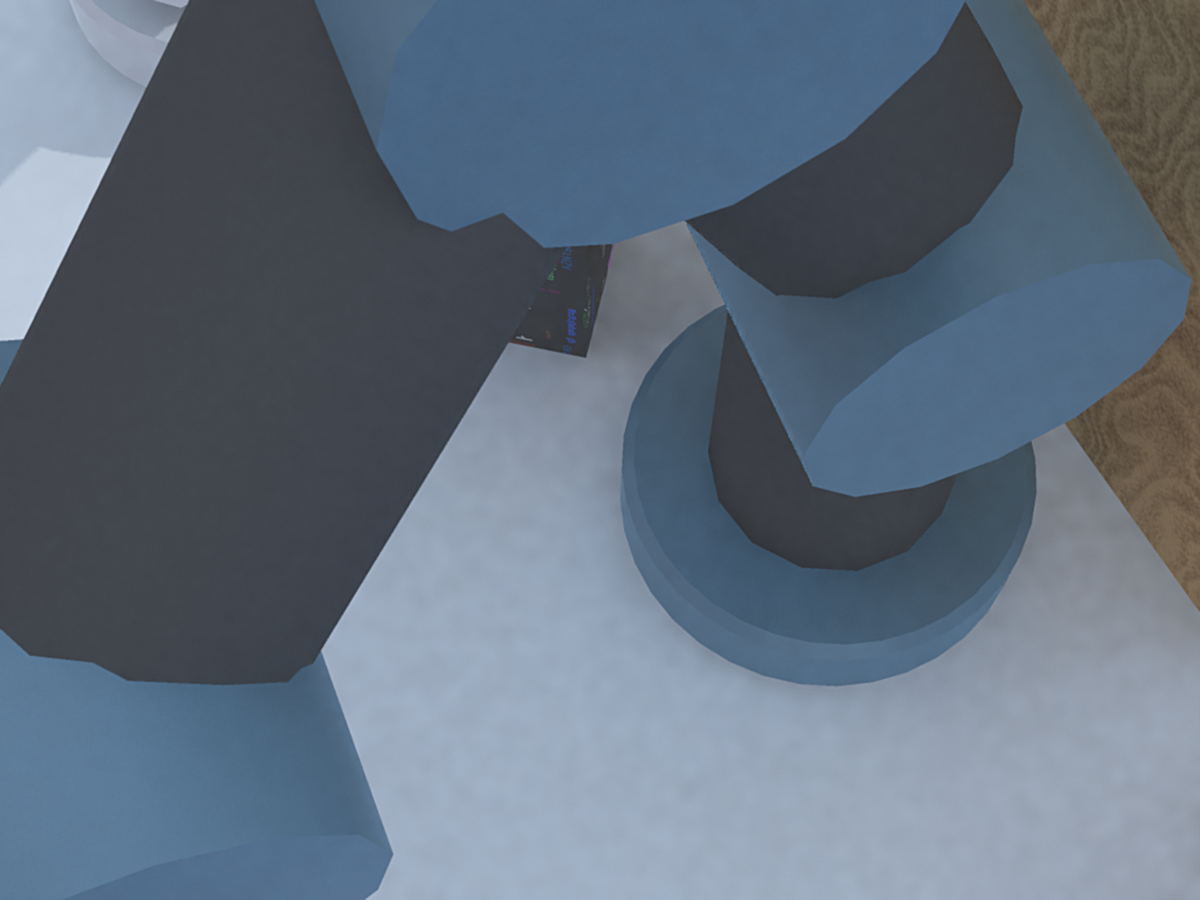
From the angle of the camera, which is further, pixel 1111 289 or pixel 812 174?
pixel 1111 289

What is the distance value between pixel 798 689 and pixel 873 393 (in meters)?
0.220

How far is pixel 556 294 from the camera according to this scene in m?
0.702

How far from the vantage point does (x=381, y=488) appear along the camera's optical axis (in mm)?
385

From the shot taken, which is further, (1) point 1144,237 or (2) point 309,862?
(1) point 1144,237

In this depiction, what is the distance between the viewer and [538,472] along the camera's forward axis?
721 mm

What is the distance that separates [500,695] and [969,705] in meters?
0.161

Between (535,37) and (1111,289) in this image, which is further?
(1111,289)

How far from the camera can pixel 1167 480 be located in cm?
67.9

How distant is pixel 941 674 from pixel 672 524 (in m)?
0.108

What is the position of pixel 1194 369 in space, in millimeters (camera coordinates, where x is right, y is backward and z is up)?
(188, -630, 25)

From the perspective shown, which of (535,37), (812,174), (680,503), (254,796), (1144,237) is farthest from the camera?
(680,503)

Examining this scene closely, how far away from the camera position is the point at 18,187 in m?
0.771

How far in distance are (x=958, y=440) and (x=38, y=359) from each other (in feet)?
0.855

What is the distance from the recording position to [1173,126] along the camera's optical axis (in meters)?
0.579

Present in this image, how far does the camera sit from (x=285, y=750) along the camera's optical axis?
39.9 cm

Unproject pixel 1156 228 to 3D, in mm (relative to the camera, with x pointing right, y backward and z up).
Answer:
(141, -505, 56)

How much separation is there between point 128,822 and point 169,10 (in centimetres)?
46.5

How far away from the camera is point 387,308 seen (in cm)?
35.5

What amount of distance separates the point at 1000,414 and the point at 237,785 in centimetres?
24.5

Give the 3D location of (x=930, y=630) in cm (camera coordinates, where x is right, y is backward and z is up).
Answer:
(11.0, -66.1, -6.0)

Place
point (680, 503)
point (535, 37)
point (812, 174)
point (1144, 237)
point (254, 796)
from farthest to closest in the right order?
1. point (680, 503)
2. point (1144, 237)
3. point (812, 174)
4. point (254, 796)
5. point (535, 37)

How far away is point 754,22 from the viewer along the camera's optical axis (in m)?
0.329
